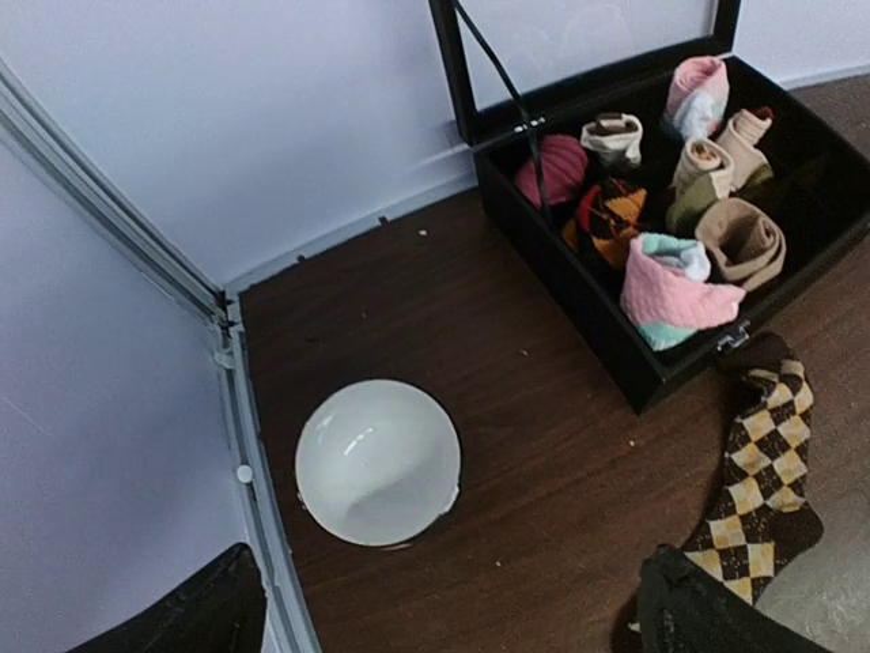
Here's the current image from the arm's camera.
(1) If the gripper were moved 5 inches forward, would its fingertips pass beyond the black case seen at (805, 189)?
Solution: no
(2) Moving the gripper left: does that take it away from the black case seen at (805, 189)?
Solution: yes
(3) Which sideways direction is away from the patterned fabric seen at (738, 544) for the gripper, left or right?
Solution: left
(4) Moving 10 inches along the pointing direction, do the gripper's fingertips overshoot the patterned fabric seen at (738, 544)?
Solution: yes
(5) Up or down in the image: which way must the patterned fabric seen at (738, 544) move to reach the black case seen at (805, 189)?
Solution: up
